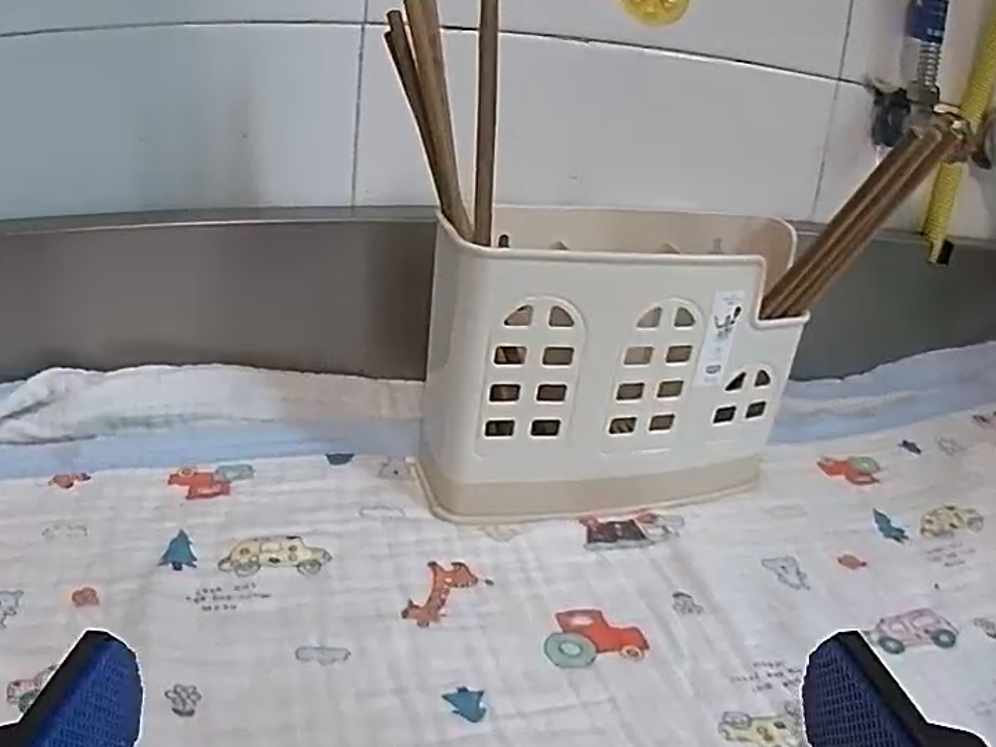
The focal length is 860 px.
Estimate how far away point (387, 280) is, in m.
0.49
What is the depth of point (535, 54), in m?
0.47
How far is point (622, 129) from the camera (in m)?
0.51
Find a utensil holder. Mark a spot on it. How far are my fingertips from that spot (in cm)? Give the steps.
Where the fingertips would meet: at (469, 624), depth ≈ 13.1 cm
Utensil holder: at (611, 365), depth ≈ 39.3 cm
Forward = object depth - fingertip depth = 39.3 - 13.1 = 26.2 cm
Right of the fingertips ≈ 6.5 cm
Down from the fingertips ≈ -5.2 cm
Distance = √(forward² + right² + down²) = √(26.2² + 6.5² + (-5.2)²) = 27.5 cm
